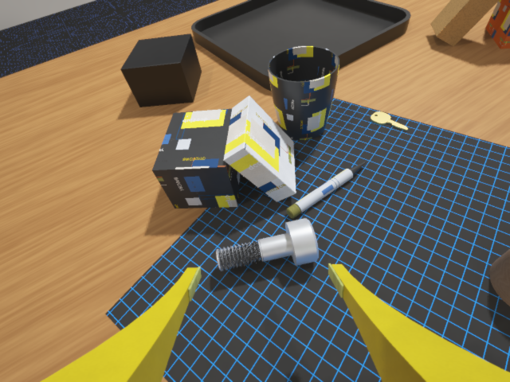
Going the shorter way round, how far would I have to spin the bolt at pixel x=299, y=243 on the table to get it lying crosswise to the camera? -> 10 deg
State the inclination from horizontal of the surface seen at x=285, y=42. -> 0 deg
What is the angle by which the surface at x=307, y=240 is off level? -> 29 deg
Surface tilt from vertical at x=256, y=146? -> 34 deg
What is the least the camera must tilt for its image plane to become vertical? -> 51 deg
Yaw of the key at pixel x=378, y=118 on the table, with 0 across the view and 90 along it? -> 48 deg
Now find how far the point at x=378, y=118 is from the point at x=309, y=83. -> 13 centimetres
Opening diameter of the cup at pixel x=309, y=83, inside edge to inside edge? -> 7 centimetres
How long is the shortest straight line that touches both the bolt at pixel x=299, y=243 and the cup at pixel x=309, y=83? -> 13 centimetres
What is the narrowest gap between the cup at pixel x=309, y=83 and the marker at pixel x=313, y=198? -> 7 centimetres
